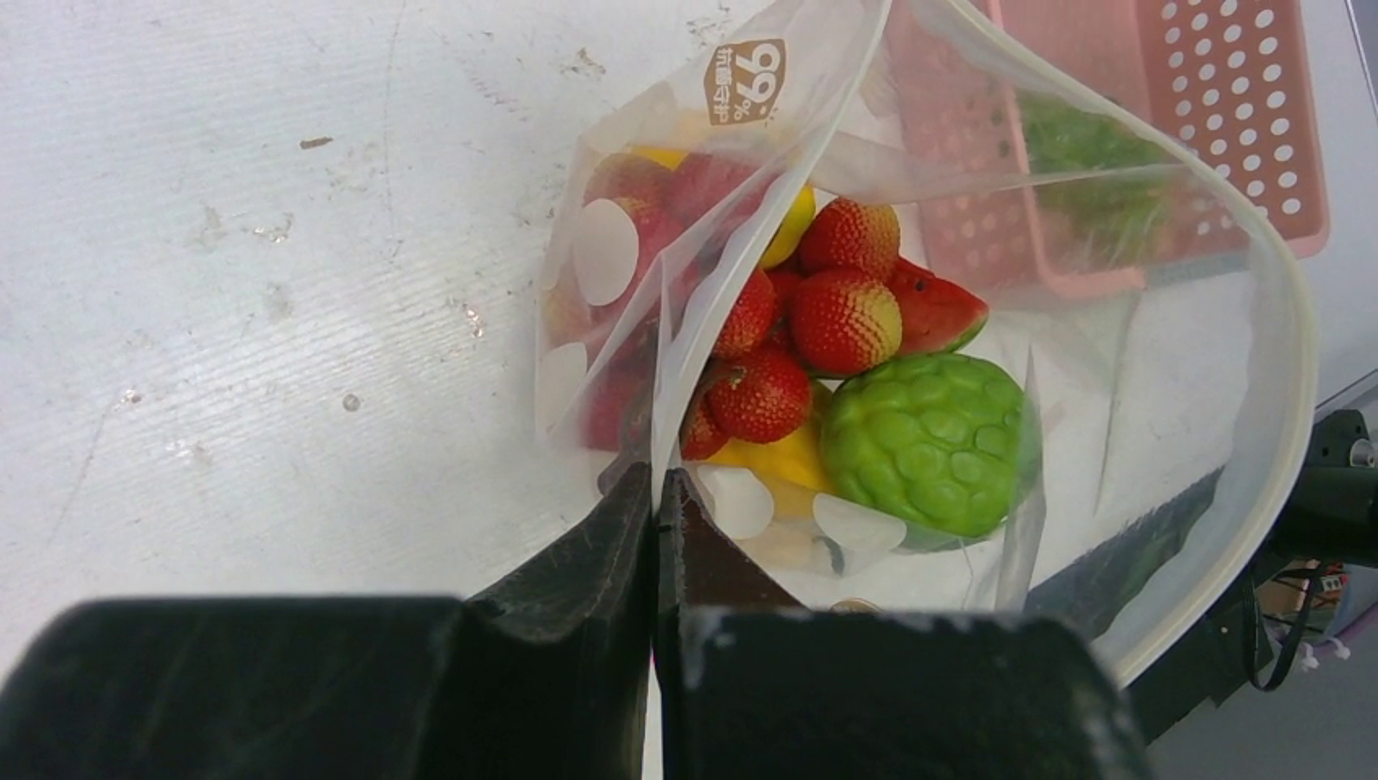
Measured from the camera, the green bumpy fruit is 0.248 m away.
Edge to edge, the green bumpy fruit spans 0.067 m.
